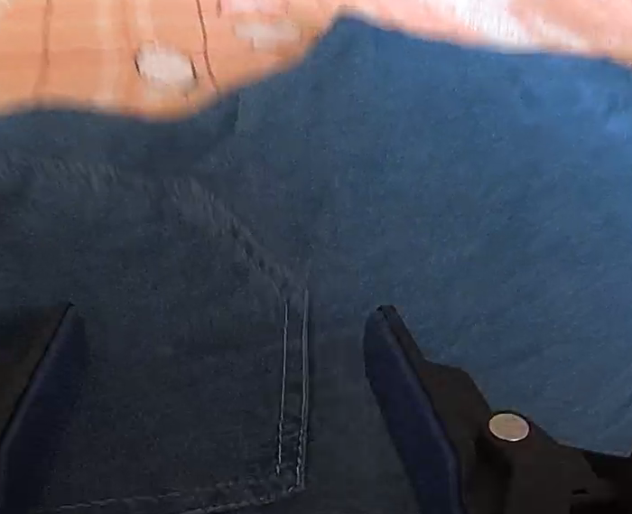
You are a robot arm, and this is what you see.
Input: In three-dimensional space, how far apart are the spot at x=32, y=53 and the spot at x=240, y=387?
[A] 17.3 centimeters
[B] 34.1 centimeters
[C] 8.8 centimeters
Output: A
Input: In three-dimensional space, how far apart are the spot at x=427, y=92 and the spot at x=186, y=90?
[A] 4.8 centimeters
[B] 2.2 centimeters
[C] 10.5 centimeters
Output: C
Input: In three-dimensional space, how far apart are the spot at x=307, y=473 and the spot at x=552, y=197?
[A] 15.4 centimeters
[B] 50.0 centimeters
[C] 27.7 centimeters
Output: A
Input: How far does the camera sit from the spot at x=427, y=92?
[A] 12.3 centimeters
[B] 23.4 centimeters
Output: B
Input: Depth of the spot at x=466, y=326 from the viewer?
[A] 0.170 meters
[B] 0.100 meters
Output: A
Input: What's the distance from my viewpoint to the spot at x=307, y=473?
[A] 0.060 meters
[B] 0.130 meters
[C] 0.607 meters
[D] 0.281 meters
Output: B
